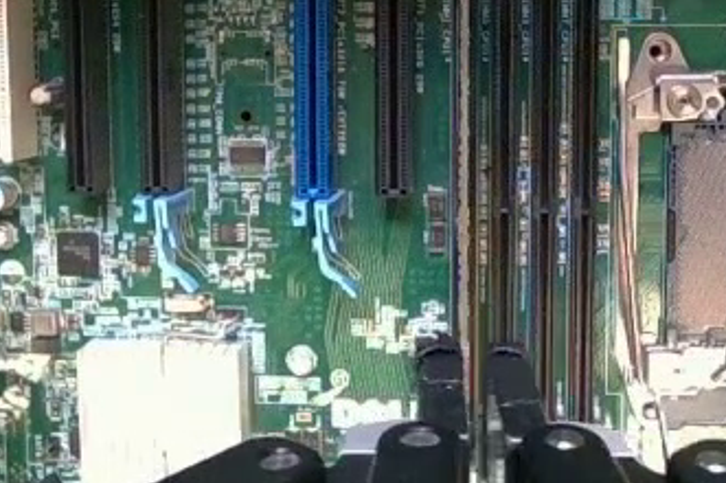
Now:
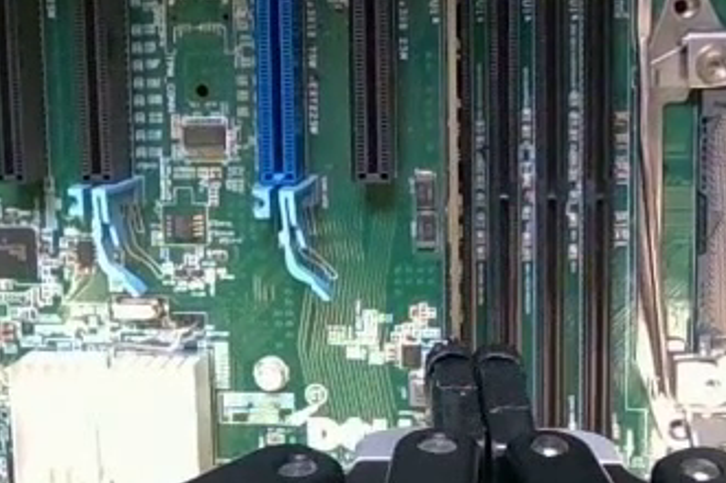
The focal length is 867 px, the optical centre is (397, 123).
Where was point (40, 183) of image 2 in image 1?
[104, 194]
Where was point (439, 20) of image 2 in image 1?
[451, 60]
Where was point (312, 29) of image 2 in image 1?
[342, 65]
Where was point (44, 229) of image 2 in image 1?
[106, 233]
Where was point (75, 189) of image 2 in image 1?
[139, 200]
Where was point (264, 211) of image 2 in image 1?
[301, 220]
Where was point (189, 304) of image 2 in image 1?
[231, 299]
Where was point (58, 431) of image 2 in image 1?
[118, 407]
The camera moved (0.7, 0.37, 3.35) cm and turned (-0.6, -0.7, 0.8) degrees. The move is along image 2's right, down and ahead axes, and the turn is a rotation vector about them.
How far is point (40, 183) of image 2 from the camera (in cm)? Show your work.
Match in image 1: (104, 194)
Lens distortion: small
With the camera's turn undone = (104, 194) rotated by (0.6, 0.7, -0.8) degrees = (117, 189)
Parallax in x = 117 - 40 = 77 px
Pixels from centre = 117 - 397 = -280 px
Depth = (focal length * move right - pixels from centre * move ahead) / parallax = (867 * 0.7 - (-280) * 3.35) / 77 = (606.9 - (-938)) / 77 = 1544.9 / 77 = 20.1 cm
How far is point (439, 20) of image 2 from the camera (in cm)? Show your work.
Match in image 1: (451, 60)
Lens distortion: small
With the camera's turn undone = (451, 60) rotated by (0.6, 0.7, -0.8) degrees = (461, 50)
Parallax in y = 50 - 20 = 30 px
Pixels from centre = 50 - 123 = -73 px
Depth = (focal length * move down - pixels from centre * move ahead) / parallax = (867 * 0.37 - (-73) * 3.35) / 30 = (320.79 - (-244.55)) / 30 = 565.34 / 30 = 18.8 cm
